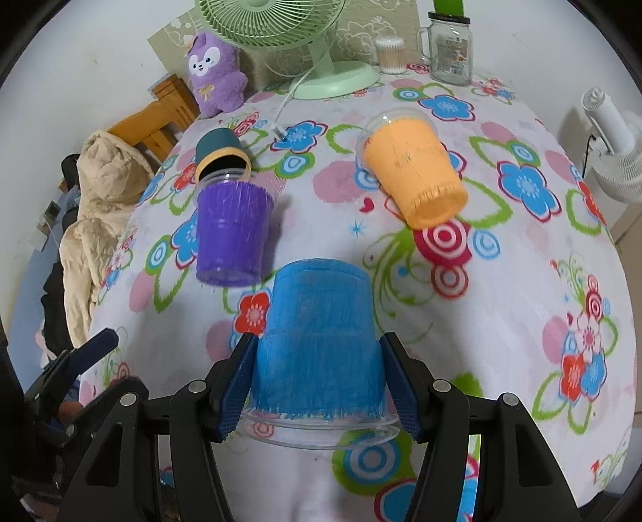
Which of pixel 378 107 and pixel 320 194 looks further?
pixel 378 107

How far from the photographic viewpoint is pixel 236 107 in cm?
41.5

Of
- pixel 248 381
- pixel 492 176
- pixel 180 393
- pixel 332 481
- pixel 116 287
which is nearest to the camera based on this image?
pixel 180 393

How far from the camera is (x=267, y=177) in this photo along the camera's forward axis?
10.50 inches

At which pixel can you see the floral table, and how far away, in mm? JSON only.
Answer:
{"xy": [502, 321], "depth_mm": 139}

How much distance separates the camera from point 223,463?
14.4cm

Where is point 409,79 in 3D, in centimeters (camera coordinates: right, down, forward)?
(16.1, -34.7, 31.6)

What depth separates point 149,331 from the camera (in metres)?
0.22

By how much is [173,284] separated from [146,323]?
2.31 inches

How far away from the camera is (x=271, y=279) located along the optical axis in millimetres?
205

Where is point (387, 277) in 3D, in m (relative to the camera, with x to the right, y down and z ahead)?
(0.051, 0.002, 0.179)

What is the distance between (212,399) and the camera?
0.07m

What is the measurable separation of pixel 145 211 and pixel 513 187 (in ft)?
1.69

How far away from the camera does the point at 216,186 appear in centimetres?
17.3

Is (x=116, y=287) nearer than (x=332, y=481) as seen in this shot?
No

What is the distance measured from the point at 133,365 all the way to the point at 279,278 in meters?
0.23

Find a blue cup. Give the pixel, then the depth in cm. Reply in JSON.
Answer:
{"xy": [319, 341], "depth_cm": 9.2}

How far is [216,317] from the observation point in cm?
20.4

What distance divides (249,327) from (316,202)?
0.13 m
